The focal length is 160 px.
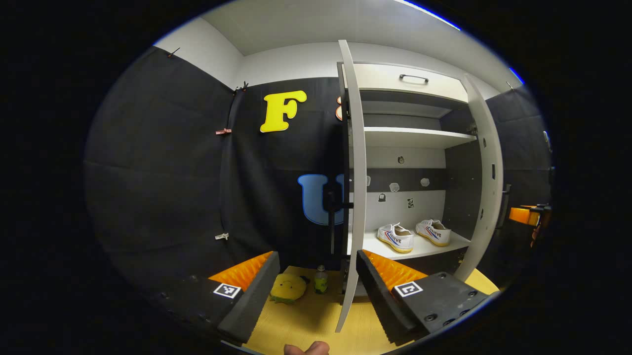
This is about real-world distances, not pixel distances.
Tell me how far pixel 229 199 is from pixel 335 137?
28.90 inches

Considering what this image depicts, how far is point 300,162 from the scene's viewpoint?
0.867 metres

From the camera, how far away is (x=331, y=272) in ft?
2.460

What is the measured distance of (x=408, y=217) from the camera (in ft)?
2.098

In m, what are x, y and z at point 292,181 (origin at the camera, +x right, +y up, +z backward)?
(-0.128, -0.018, -0.870)

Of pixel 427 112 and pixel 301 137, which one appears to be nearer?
pixel 427 112

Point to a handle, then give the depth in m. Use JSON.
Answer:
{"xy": [414, 78], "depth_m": 0.367}

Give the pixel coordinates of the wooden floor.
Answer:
[306, 326]

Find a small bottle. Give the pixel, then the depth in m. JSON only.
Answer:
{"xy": [320, 280], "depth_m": 0.586}

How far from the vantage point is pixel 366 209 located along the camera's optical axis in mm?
682

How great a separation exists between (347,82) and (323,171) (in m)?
0.684

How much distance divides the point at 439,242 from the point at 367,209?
14.60 inches

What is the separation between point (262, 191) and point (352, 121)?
0.789 meters

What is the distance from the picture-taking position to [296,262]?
87.6 centimetres

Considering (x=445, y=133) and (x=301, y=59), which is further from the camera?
(x=301, y=59)

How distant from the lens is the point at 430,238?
439 mm

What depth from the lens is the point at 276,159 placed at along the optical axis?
2.869 feet

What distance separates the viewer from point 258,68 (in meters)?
0.947

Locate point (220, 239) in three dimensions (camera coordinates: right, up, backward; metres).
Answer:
(-0.557, -0.406, -0.739)

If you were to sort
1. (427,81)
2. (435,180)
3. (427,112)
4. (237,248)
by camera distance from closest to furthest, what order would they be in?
(427,81) < (427,112) < (435,180) < (237,248)

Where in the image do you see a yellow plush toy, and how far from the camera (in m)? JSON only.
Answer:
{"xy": [287, 288], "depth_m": 0.543}
